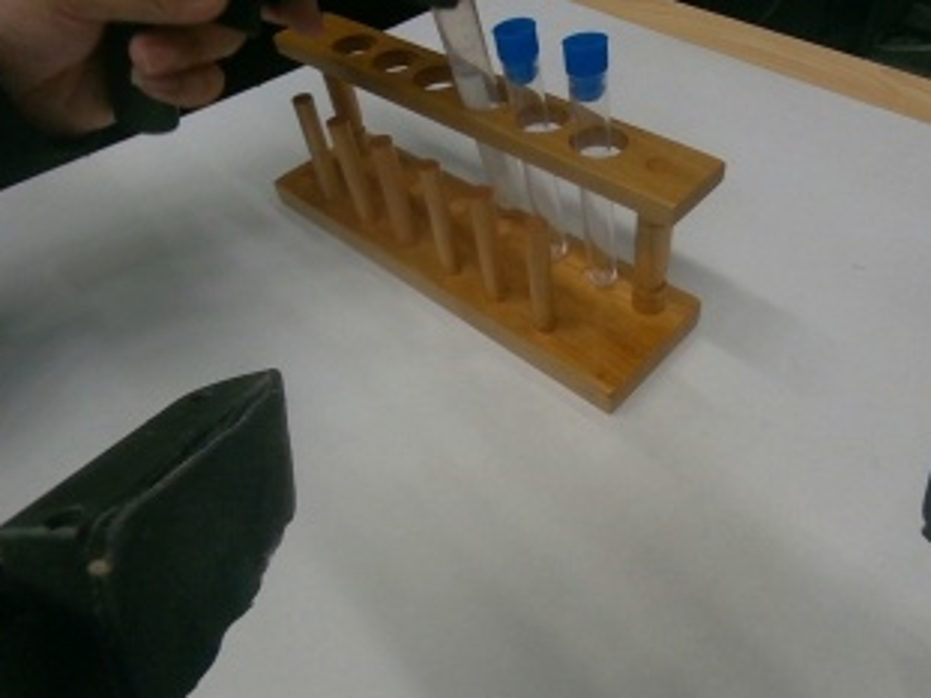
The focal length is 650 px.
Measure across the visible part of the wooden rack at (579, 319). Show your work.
True size ≈ 20.5 cm
Edges: (309, 147), (694, 297)
Apparent size = √((694 - 309)² + (297 - 147)²) = 413 px
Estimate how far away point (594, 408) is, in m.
0.272
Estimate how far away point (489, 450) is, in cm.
26.2
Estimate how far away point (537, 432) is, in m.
0.266
